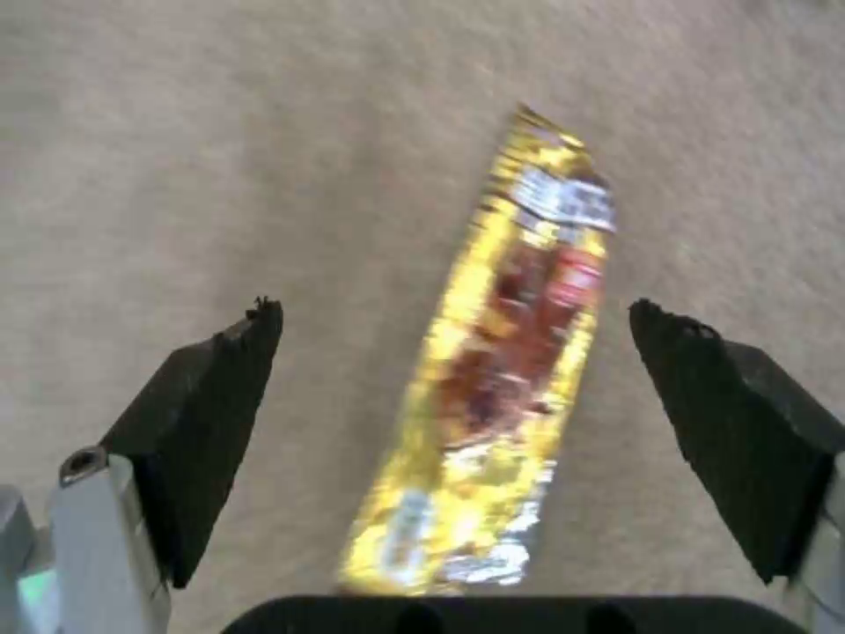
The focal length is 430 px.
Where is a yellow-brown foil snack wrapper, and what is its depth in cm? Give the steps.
Location: (447, 520)
Endpoints: (424, 343), (574, 401)
Size in the image = √((574 - 424)² + (401 - 343)²) = 161 px
Physical size ≈ 7.5 cm
Distance from the camera = focal length × physical size / size in the image = 430 × 7.5 / 161 = 20.0 cm
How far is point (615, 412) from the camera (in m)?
0.204
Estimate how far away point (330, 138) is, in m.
0.216
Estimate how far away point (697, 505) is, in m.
0.200
